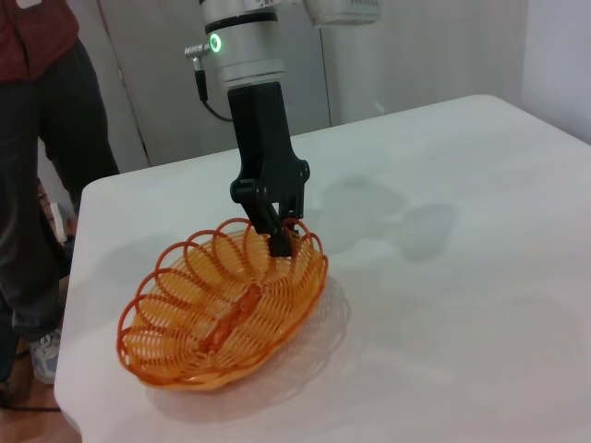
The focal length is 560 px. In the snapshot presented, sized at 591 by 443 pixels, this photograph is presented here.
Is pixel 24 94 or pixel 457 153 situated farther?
pixel 24 94

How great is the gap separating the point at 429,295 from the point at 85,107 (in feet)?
3.51

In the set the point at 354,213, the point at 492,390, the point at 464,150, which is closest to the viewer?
the point at 492,390

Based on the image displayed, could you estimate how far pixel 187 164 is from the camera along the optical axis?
2.472 ft

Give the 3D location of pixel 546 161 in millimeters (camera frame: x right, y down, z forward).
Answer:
(290, -74, 670)

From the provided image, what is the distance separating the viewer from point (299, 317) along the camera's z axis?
0.43 meters

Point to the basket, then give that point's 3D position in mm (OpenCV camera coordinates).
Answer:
(226, 309), at (-62, 71, 462)

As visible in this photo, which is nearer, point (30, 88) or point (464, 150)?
point (464, 150)

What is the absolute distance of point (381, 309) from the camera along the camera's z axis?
476mm

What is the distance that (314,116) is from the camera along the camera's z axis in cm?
191.1

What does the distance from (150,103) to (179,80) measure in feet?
0.43

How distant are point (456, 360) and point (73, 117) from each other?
3.714ft

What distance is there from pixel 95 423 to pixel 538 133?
0.62 m

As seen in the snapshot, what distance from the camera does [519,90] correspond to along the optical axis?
0.84 metres

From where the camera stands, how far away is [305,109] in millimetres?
1896

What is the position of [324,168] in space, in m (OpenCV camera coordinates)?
(0.029, -0.070, 0.708)

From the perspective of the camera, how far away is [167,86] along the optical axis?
1.84 m

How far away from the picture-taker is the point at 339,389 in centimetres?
40.9
